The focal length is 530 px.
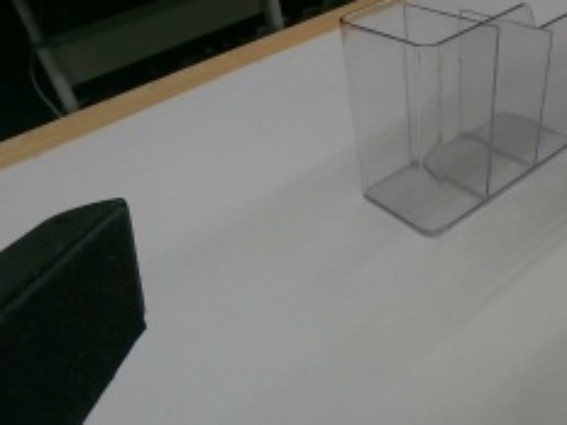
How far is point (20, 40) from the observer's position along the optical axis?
1.71 m

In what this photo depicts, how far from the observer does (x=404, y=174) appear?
267 mm

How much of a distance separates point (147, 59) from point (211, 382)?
6.280 feet

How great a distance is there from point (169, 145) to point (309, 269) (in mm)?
183

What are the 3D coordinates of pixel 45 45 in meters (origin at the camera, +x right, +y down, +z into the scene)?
(-0.677, -0.478, 1.649)

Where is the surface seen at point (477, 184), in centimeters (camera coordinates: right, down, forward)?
(10.3, -1.5, 27.2)

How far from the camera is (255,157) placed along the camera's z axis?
37.2cm

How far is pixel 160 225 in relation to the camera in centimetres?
33.3

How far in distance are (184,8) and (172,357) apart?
1.76 metres

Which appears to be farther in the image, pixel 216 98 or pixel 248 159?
pixel 216 98

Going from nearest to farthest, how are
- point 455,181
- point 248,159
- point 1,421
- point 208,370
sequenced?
point 1,421 → point 208,370 → point 455,181 → point 248,159

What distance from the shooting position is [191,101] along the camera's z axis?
0.46 meters

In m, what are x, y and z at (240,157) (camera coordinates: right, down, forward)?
(-0.028, -0.037, 0.375)

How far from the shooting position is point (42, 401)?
7.0 centimetres

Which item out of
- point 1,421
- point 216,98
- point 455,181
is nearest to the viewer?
point 1,421

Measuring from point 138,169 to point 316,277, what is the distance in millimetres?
181

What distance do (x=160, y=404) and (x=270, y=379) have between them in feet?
0.16

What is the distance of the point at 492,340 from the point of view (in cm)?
21.6

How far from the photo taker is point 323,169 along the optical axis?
34.4 cm

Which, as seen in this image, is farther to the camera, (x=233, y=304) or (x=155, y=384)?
(x=233, y=304)

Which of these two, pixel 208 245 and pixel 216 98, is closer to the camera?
pixel 208 245

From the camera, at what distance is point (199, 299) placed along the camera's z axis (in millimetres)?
275

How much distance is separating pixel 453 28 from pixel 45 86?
1757mm
